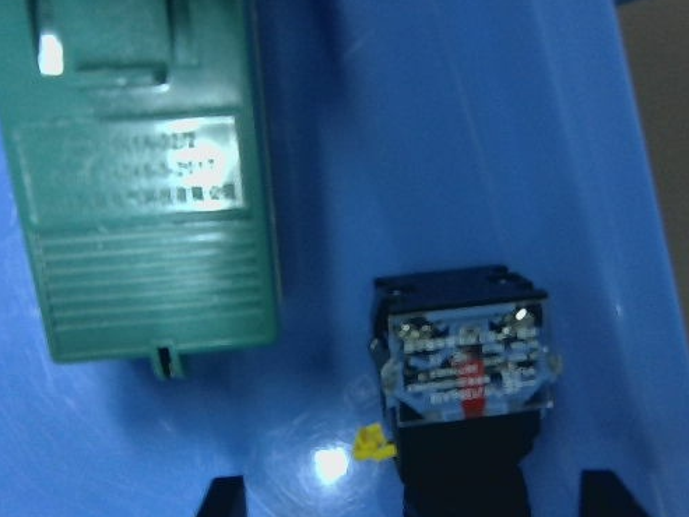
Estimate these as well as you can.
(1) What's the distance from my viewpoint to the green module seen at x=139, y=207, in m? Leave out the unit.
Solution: 0.116
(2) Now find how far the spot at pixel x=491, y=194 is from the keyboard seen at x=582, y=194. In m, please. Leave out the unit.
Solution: Not in the image.
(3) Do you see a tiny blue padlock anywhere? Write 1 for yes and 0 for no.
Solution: 0
